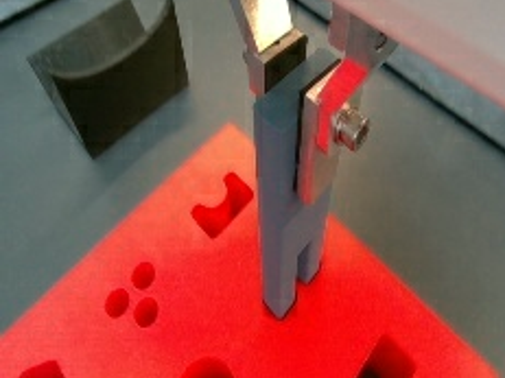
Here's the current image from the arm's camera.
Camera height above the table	25 cm.
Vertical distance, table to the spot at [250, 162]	5 cm.
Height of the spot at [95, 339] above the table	5 cm.
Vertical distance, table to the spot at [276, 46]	17 cm.
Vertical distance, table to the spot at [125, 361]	5 cm.
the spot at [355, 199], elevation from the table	0 cm.
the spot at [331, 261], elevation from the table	5 cm.
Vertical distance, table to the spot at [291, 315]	5 cm.
